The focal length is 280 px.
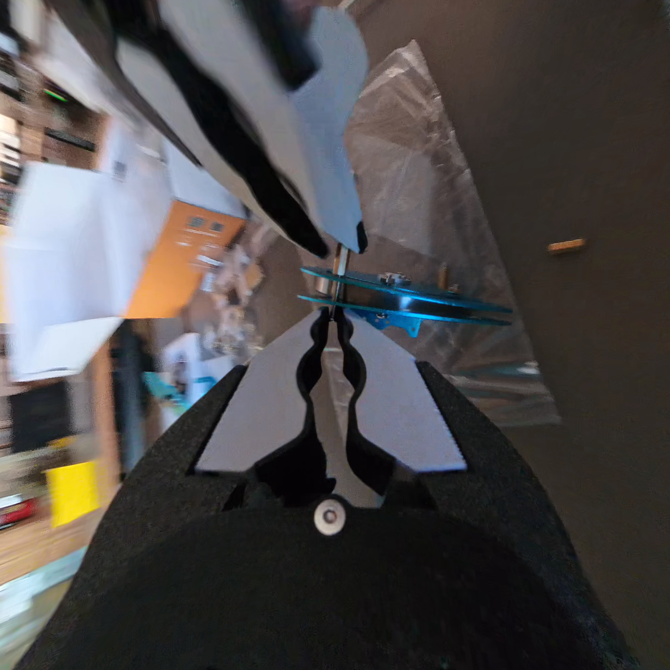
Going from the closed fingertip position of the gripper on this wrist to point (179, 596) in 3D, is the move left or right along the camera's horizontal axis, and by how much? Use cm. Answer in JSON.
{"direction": "left", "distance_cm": 2.3}

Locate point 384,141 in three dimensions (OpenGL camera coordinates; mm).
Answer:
(42, 162, -236)

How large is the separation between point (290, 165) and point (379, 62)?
22.6cm

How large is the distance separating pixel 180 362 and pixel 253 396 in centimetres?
48.6

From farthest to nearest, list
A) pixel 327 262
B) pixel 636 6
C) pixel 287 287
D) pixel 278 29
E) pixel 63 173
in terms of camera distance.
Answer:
pixel 63 173
pixel 287 287
pixel 327 262
pixel 636 6
pixel 278 29

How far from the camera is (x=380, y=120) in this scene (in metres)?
0.24

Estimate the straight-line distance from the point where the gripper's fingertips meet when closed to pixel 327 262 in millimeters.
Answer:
143

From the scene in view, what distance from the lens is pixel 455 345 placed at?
8.15 inches

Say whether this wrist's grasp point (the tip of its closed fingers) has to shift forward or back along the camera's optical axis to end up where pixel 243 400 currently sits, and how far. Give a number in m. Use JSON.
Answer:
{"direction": "back", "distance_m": 0.072}

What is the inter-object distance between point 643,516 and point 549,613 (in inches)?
7.13

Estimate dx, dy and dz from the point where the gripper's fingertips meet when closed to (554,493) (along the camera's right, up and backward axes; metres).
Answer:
(0.136, -0.113, -0.021)

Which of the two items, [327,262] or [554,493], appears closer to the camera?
[554,493]

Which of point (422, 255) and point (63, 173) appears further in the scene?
point (63, 173)

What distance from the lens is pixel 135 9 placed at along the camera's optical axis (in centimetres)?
8.9

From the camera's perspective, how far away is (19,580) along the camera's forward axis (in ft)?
8.75

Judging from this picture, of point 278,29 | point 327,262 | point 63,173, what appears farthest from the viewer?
point 63,173

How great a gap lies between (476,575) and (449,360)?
17.8cm

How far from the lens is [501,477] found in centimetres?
6.2

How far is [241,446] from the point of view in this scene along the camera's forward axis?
0.07 m

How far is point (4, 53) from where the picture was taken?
3455 mm

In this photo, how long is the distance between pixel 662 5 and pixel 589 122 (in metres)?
0.05

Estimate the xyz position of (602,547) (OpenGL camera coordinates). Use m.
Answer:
(0.153, -0.122, -0.161)

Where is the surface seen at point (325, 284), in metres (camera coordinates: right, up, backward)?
(-0.005, 0.025, -0.138)

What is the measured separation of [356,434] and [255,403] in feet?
0.10

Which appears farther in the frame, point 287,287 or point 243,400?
point 287,287

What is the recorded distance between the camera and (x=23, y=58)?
2.50 metres

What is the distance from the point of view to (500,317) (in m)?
0.19
